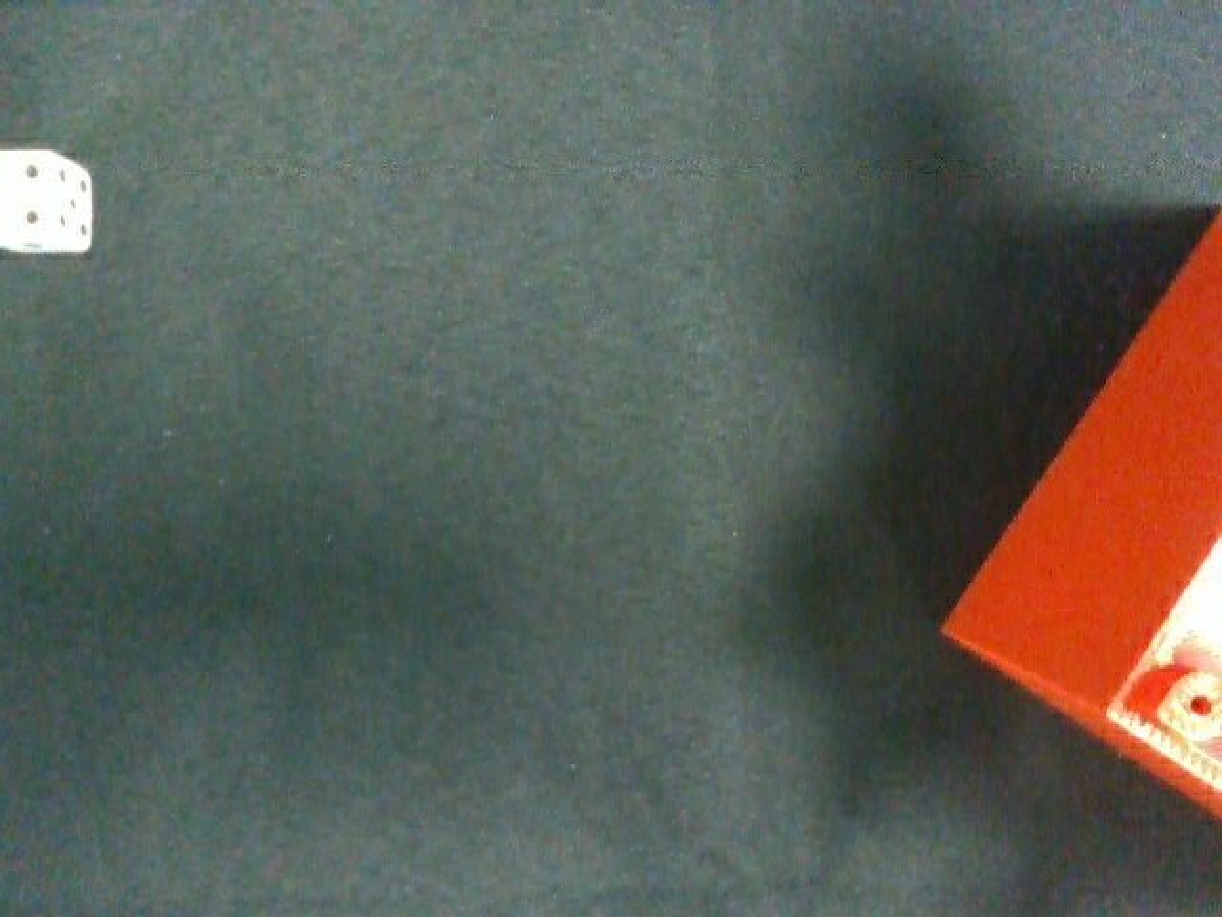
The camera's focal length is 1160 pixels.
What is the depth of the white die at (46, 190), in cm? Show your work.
Actual size ≈ 1.9 cm
Edges: (46, 149), (46, 253)
Apparent size = 253 - 149 = 104 px
Depth = focal length × actual size / apparent size = 1160 × 1.9 / 104 = 21.2 cm
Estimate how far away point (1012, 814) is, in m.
0.228
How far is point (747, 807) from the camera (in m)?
0.229
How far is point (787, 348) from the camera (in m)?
0.230
